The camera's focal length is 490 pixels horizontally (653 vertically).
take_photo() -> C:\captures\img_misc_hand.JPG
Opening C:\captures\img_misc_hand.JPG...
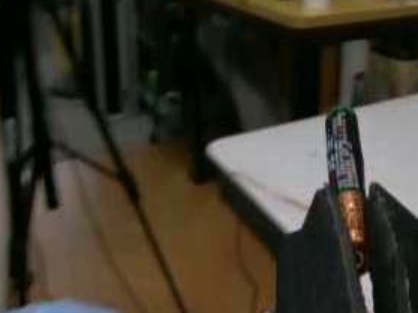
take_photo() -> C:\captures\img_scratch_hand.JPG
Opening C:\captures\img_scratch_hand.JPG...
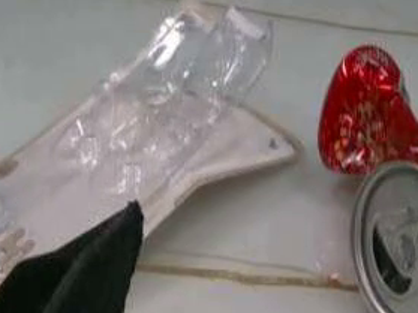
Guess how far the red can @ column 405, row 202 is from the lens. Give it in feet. around 0.6 feet
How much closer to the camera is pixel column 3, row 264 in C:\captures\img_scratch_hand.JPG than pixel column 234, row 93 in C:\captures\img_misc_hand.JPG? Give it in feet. 7.1 feet
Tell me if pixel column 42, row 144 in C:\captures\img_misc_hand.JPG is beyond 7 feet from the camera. nope
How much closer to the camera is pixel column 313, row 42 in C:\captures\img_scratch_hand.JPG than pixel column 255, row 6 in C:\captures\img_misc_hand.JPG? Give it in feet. 4.2 feet
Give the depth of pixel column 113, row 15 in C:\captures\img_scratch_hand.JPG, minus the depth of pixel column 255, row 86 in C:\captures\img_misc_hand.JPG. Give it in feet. -6.2 feet
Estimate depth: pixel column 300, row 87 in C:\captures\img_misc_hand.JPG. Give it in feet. around 5.1 feet
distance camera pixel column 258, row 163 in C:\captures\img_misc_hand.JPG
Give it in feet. around 1.8 feet
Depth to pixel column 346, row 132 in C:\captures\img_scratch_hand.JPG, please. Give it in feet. around 0.8 feet
